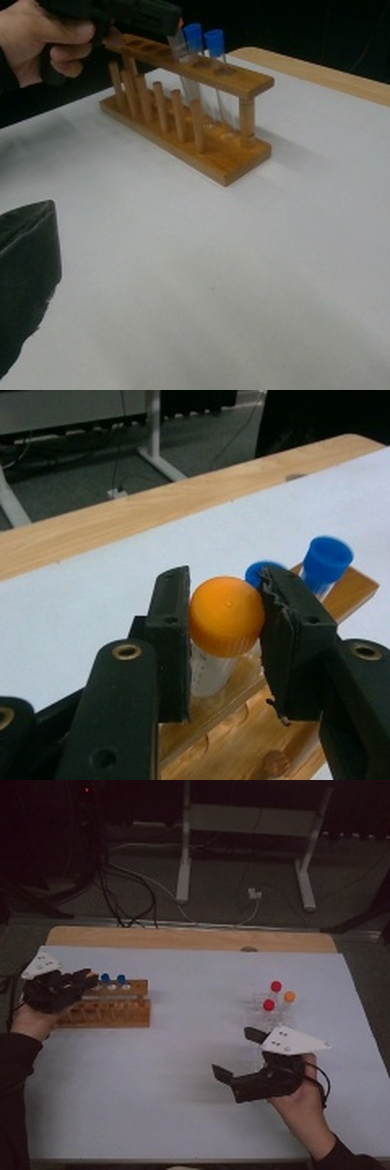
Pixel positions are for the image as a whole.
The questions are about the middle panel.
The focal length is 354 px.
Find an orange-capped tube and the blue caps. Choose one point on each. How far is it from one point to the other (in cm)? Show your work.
Orange-capped tube: at (224, 618), depth ≈ 8.4 cm
Blue caps: at (325, 558), depth ≈ 12.9 cm
Offset across the image ≈ 4.5 cm
Depth offset = 12.9 − 8.4 = 4.5 cm
Straight-line distance = √(offset across the image² + depth offset²) = √(4.5² + 4.5²) = 6.4 cm
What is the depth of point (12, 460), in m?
1.66
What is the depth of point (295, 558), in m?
0.32
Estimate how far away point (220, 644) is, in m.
0.08
